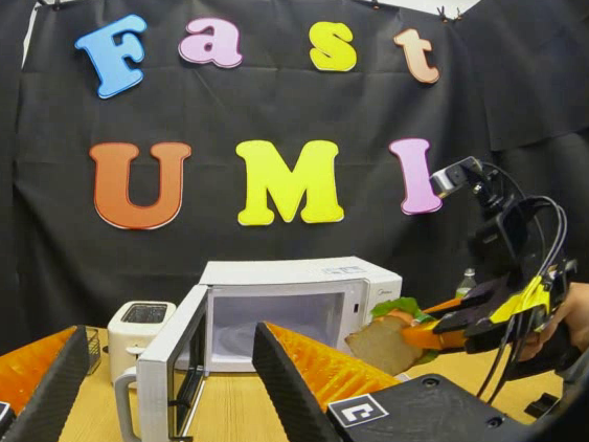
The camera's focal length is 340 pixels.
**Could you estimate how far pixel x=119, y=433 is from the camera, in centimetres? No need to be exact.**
About 37 cm.

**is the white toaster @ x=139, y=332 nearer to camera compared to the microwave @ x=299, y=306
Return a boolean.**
True

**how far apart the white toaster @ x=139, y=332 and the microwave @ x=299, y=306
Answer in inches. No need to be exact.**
About 14 in.

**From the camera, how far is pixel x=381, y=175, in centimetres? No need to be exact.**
About 109 cm.

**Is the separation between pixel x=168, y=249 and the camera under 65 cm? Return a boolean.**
False

